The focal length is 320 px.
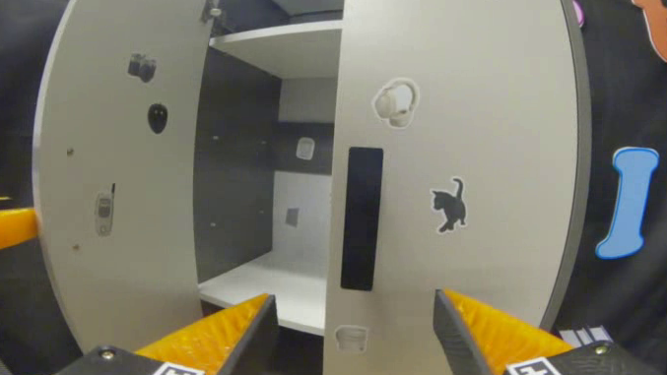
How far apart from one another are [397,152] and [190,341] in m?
0.241

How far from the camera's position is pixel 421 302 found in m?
0.292

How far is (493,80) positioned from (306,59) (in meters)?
0.351

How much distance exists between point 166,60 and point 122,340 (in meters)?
0.416

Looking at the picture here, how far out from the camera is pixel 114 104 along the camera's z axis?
283 mm

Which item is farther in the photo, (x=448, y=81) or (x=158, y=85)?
(x=158, y=85)

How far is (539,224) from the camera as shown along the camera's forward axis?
25.0 centimetres

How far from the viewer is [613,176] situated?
45.7 centimetres

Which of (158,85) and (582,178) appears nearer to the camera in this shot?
(582,178)

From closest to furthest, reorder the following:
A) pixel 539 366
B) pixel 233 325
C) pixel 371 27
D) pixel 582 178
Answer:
pixel 539 366
pixel 233 325
pixel 582 178
pixel 371 27

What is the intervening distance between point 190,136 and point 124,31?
0.195 metres

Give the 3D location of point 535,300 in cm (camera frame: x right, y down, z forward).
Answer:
(20.0, 13.5, 25.5)

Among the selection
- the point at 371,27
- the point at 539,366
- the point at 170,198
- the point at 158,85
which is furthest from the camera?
the point at 170,198

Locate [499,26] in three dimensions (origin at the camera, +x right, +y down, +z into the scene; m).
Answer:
(0.160, -0.177, 0.241)

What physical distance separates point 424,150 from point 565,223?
161 mm

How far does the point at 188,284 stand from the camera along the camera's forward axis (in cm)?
43.9

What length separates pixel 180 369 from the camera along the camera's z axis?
76mm

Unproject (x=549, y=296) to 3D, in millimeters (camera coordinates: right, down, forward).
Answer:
(214, 131, 250)

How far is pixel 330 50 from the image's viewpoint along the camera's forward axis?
1.489 feet

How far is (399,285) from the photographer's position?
0.974ft

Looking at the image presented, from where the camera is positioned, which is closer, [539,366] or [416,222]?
[539,366]

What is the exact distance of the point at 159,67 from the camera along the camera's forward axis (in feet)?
1.090

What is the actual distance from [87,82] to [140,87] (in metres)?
0.079
